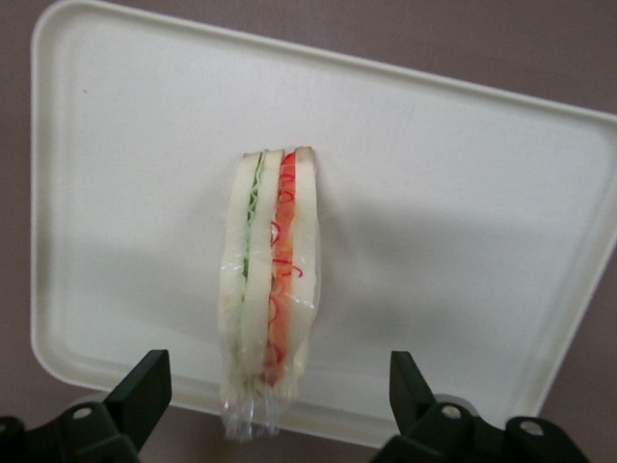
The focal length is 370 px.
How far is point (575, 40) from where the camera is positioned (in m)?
0.214

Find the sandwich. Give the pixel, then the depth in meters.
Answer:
(269,295), 0.172 meters

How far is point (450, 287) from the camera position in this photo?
0.256 m

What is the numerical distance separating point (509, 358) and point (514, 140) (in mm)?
153

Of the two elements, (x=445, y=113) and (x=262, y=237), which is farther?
(x=445, y=113)

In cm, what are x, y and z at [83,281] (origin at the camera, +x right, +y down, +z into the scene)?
(-16.5, 3.2, 27.0)

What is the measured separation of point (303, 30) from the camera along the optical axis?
0.220 metres

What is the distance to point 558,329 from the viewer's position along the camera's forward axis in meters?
0.260

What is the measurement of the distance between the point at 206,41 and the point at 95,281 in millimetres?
182

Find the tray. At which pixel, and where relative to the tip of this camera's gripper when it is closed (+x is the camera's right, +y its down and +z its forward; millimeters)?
(464, 193), offset (110, -80, 76)

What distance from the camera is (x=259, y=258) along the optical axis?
17.9cm

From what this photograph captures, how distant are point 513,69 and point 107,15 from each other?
243mm

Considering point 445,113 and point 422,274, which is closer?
point 445,113

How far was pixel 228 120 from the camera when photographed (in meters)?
0.235

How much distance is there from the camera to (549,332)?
26.1 centimetres

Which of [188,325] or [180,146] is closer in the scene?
[180,146]

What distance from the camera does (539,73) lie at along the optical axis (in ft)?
0.719

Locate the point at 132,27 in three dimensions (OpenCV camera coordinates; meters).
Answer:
(-0.107, -0.126, 0.223)

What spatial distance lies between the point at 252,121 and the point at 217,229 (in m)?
0.075
